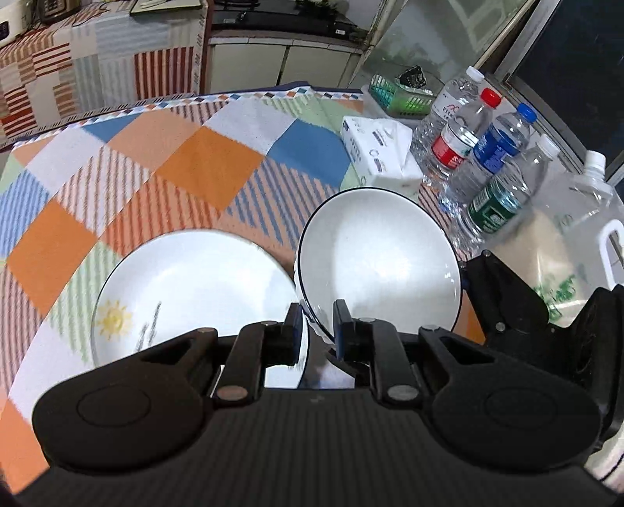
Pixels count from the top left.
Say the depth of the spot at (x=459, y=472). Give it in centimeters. 3.4 cm
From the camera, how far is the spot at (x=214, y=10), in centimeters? 86.4 cm
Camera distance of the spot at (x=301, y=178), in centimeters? 42.2 cm
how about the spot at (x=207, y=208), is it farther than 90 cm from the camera No
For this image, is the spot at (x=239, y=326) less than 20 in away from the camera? Yes
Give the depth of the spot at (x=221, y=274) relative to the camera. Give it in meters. 0.292 m
